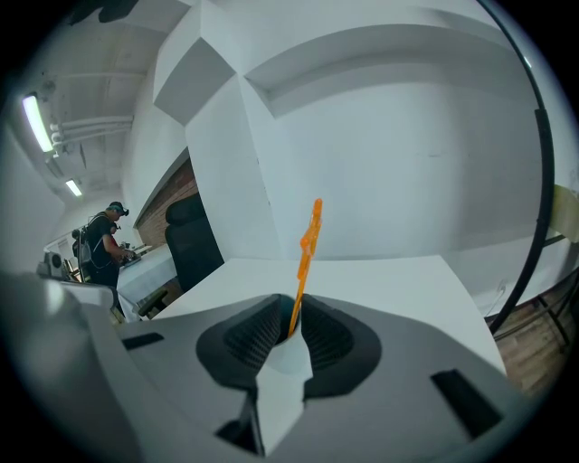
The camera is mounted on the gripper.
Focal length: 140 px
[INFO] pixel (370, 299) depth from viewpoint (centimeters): 24
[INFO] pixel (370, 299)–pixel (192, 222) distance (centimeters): 96
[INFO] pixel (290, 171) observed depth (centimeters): 55
